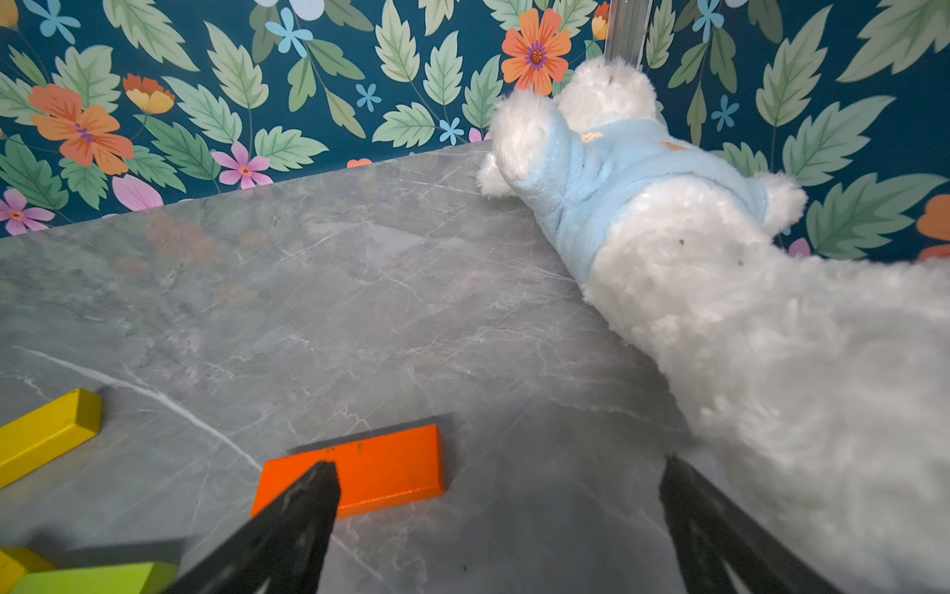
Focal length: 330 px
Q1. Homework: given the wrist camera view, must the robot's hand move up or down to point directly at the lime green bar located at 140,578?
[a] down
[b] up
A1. a

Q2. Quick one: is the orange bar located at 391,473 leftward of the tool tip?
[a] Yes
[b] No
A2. a

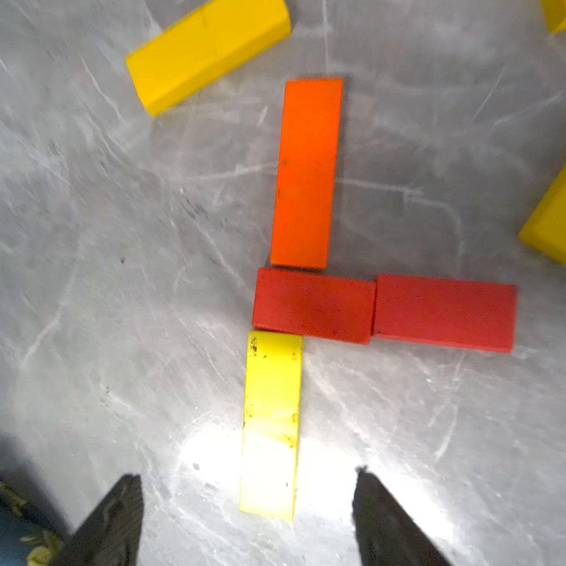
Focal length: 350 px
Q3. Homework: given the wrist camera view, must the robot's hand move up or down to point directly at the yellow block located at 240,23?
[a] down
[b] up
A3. b

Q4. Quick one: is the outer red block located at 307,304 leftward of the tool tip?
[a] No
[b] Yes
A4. a

